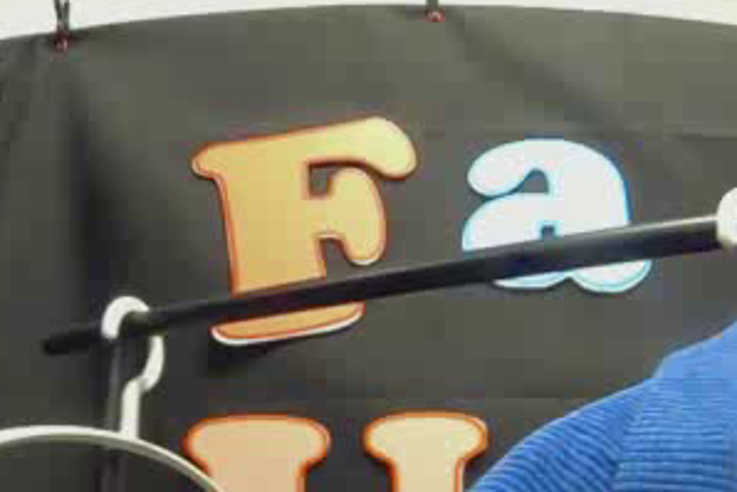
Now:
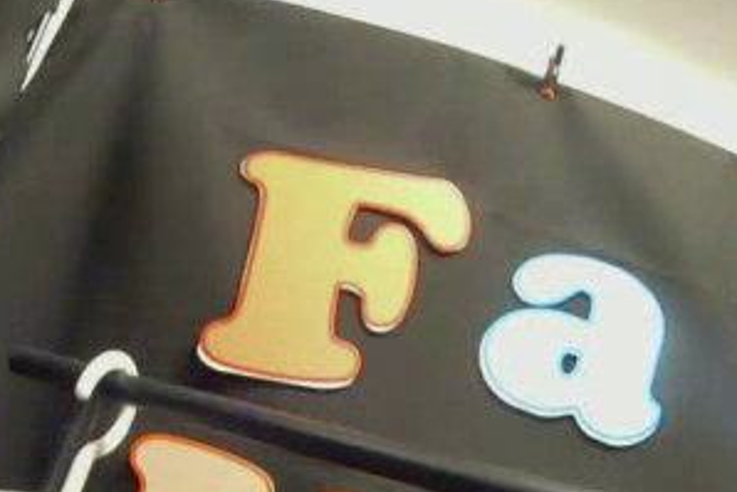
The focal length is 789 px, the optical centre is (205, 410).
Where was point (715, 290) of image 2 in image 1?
[650, 129]
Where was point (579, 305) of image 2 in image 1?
[536, 181]
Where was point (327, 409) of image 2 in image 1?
[346, 339]
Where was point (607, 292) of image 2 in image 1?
[555, 163]
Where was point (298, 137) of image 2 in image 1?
[232, 125]
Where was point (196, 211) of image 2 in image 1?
[168, 218]
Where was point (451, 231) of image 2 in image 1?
[397, 158]
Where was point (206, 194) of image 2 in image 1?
[171, 201]
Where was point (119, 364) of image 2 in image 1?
[133, 306]
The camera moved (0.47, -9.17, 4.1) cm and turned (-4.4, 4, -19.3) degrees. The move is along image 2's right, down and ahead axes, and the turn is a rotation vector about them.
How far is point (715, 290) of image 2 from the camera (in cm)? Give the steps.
Match in image 1: (650, 129)
Lens distortion: too large to triangulate
Depth by eye ≈ 79.6 cm
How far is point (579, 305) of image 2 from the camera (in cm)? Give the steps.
Match in image 1: (536, 181)
Lens distortion: too large to triangulate
Depth by eye ≈ 81.1 cm
